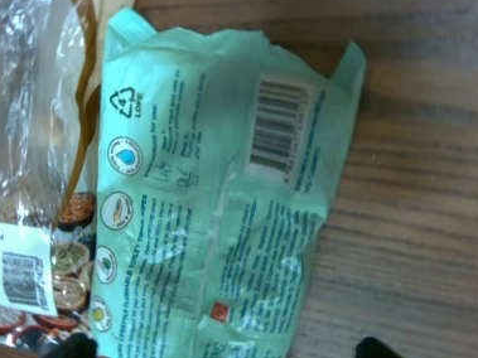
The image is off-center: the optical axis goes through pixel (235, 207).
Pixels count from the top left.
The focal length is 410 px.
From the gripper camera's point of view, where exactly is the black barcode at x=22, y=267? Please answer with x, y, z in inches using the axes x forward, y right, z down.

(5.7, -3.0, 0.9)

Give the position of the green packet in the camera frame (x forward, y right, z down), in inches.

(4.6, -0.1, -0.9)

